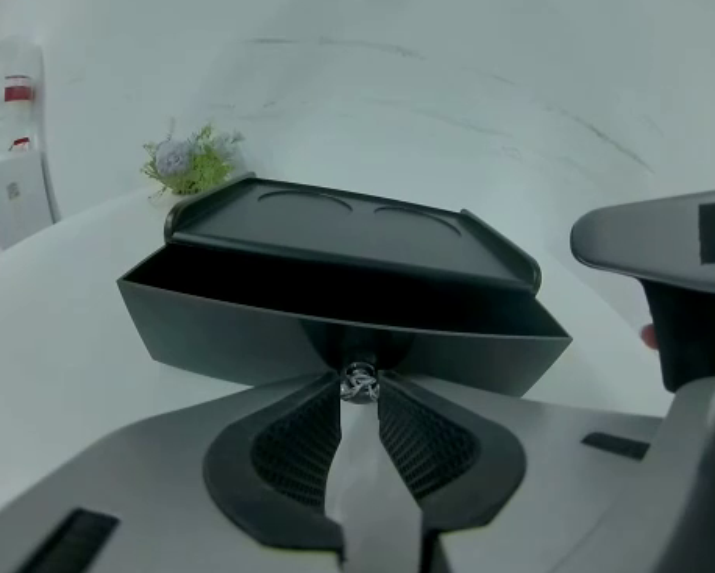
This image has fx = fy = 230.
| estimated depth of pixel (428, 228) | 171 mm. |
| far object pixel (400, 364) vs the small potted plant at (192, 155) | The small potted plant at (192, 155). |
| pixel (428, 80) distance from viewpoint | 314 mm. |
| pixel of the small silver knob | (358, 378) |
